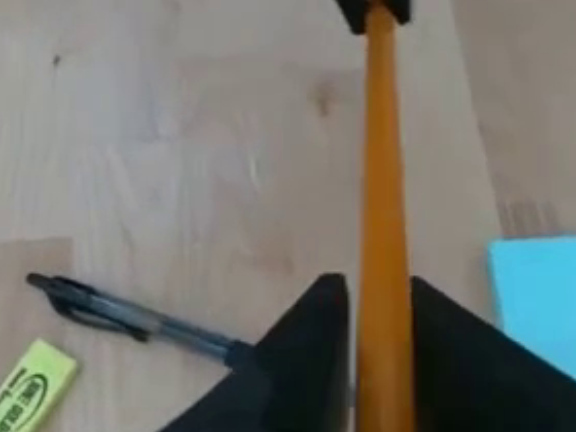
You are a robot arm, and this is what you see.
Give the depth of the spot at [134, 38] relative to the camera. Somewhere near 32.8 centimetres.
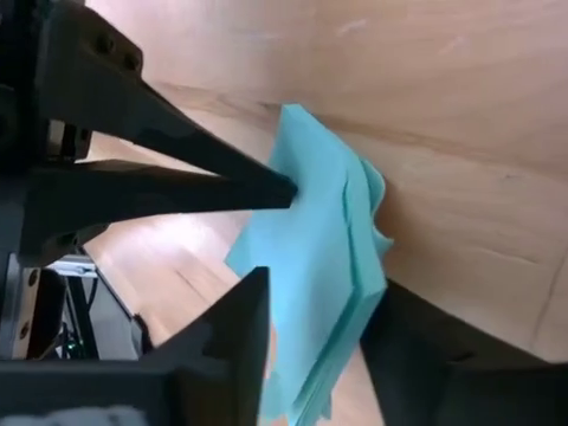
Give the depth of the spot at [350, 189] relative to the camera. Somewhere near 10.5 centimetres.
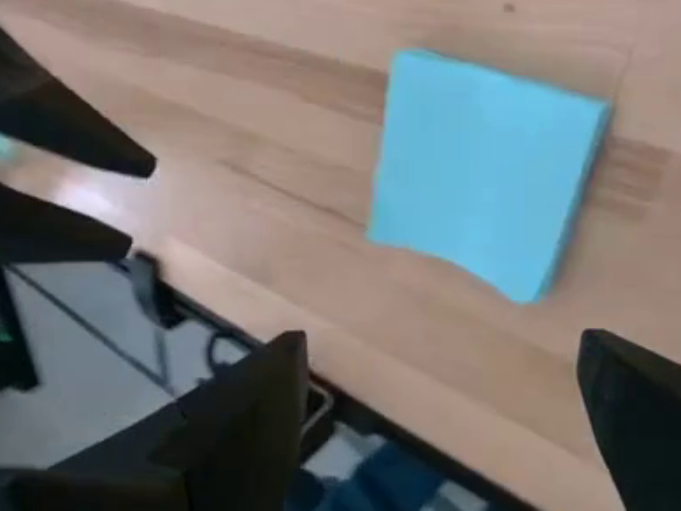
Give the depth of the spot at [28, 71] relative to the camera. Somewhere near 15.8 centimetres.
